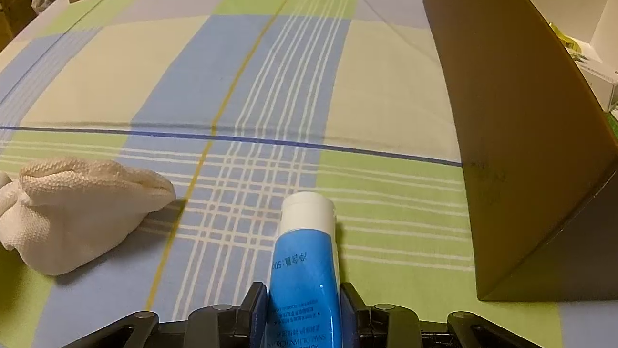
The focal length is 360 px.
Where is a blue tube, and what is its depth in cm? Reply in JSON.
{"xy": [303, 332], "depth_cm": 12.2}
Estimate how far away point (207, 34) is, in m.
0.31
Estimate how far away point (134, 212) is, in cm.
17.7
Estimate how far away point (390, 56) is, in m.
0.28
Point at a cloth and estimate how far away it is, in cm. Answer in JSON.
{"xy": [65, 211], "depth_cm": 14.9}
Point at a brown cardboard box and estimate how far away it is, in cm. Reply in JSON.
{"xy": [573, 214], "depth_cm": 9.2}
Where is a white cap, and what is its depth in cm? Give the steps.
Location: (303, 209)
Opposite edges: (281, 212), (335, 218)
Size in pixels = sqrt((335 - 281)^2 + (218 - 212)^2) = 54 px
Actual size: about 2.4 cm
Depth = focal length * actual size / size in pixels = 360 * 2.4 / 54 = 16.0 cm
